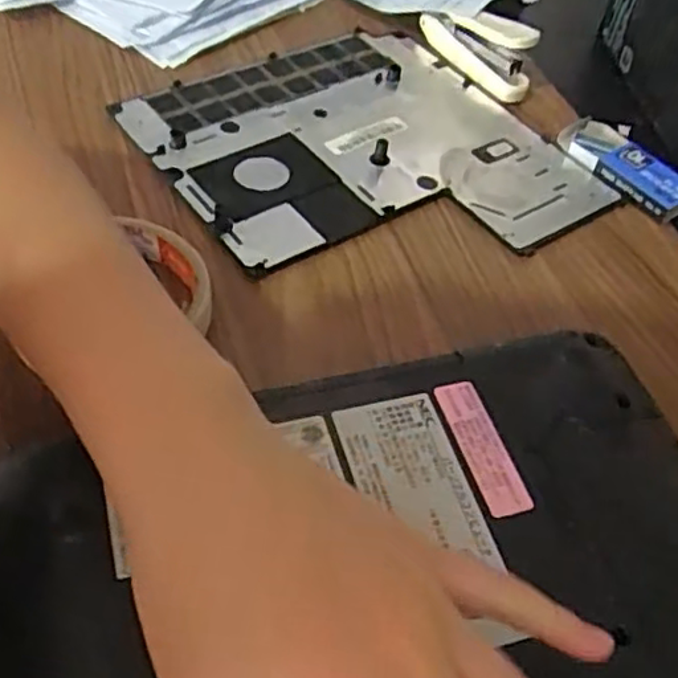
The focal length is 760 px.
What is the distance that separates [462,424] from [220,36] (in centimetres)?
34.4

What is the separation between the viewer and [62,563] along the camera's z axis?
240 millimetres

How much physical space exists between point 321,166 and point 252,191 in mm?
45

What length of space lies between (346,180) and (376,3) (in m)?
0.19

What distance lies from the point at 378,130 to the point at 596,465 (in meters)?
0.25

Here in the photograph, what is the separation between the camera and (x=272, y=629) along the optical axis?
17.1cm

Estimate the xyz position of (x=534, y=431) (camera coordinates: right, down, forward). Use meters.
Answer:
(0.075, 0.035, 0.289)

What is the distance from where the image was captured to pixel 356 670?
16.9 centimetres

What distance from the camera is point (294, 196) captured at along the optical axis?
16.07 inches

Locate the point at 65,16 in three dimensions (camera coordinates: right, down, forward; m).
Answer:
(-0.182, -0.214, 0.510)

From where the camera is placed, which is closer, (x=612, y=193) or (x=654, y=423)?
(x=654, y=423)

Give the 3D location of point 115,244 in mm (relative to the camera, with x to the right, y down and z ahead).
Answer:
(-73, -31, 247)

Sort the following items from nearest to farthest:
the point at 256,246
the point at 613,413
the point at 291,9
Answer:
the point at 613,413 → the point at 256,246 → the point at 291,9

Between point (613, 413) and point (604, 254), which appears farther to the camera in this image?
point (604, 254)

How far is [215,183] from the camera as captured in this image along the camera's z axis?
407 millimetres

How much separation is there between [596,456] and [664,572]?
4.7 cm

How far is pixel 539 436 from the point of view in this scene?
0.945 feet

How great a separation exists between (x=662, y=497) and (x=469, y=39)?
33.6 centimetres

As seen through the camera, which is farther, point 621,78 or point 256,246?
point 621,78

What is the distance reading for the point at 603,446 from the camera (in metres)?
0.29

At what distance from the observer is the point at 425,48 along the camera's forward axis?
524mm

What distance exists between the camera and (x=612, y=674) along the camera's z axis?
0.23 metres

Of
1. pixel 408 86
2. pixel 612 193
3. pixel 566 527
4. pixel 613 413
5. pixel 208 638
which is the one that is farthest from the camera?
pixel 408 86
